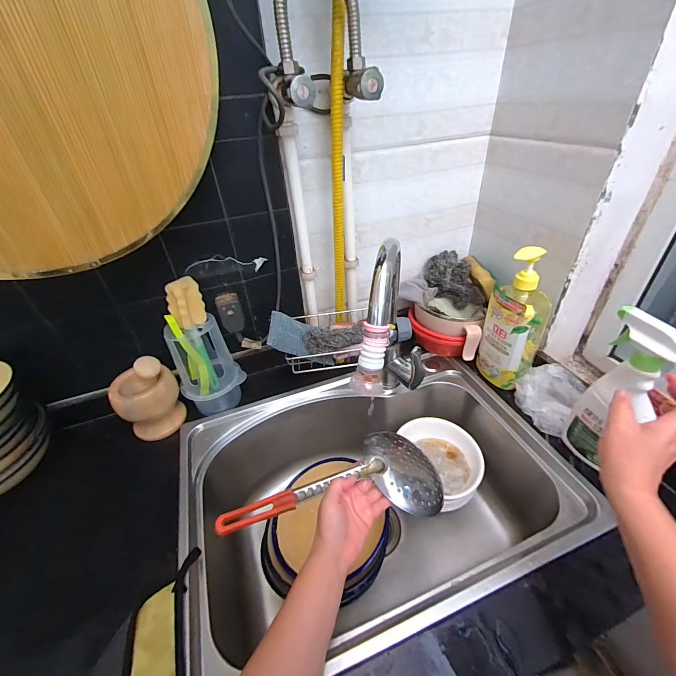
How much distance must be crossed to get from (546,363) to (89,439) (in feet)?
2.790

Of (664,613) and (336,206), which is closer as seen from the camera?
(664,613)

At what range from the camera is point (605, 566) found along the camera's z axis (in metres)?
0.408

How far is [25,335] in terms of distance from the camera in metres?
0.543

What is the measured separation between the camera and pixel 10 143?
33.8cm

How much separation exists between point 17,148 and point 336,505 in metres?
0.529

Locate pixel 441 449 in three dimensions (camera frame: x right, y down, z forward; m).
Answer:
(0.206, 0.221, 0.667)

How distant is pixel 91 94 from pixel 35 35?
0.053 meters

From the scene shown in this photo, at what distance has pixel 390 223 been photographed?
0.677 metres

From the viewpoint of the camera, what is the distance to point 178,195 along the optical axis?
1.454ft

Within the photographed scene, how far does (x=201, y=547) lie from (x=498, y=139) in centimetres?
84.5

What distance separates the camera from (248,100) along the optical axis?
488mm

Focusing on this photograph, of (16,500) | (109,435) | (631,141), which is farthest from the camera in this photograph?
(109,435)

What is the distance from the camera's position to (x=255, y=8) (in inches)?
17.40

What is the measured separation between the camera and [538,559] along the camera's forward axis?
42.2 cm

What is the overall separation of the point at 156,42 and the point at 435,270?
1.898 feet

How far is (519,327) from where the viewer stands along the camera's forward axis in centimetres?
56.7

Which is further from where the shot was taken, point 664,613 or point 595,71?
point 595,71

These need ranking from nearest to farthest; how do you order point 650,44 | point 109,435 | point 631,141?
point 650,44
point 631,141
point 109,435

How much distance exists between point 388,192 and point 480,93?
0.227 metres

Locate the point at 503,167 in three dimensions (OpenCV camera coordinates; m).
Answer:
(0.316, -0.325, 0.639)

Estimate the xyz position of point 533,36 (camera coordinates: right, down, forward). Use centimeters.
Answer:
(30.5, -46.9, 52.2)
